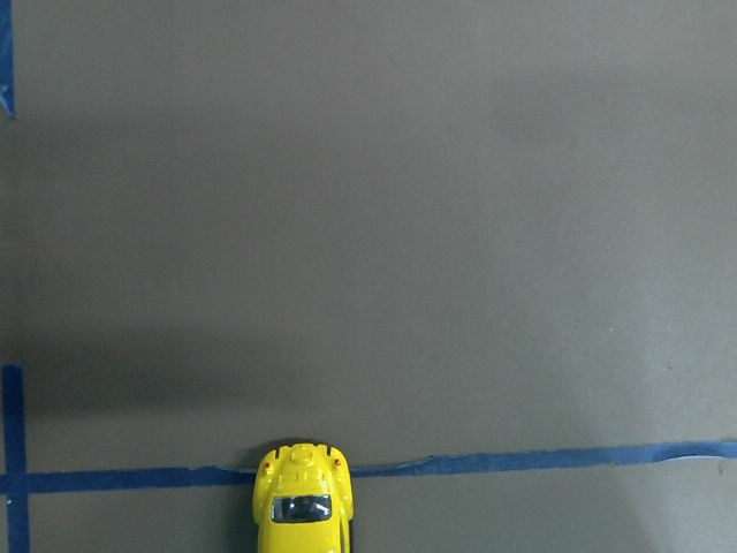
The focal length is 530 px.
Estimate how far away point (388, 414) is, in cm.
27.0
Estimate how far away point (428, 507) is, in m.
0.271
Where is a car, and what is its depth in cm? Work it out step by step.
Location: (303, 492)
Edge pixels: (252, 497), (352, 497)
Span in pixels = 352 − 252 = 100 px
Physical span ≈ 4.6 cm
Depth = focal length × physical span ÷ span in pixels = 530 × 4.6 ÷ 100 = 24.4 cm
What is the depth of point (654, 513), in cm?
27.9
